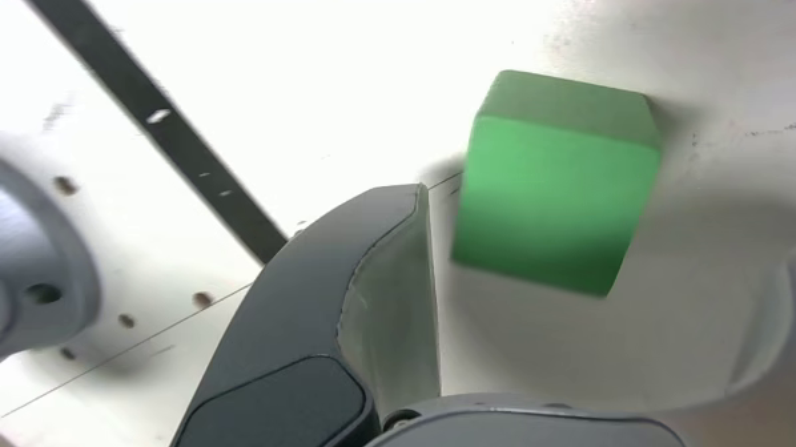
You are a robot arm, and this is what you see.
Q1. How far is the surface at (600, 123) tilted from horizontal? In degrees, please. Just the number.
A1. 90

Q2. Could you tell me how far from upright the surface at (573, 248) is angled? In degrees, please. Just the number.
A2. 89

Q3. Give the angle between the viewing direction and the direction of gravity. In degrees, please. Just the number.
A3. 34

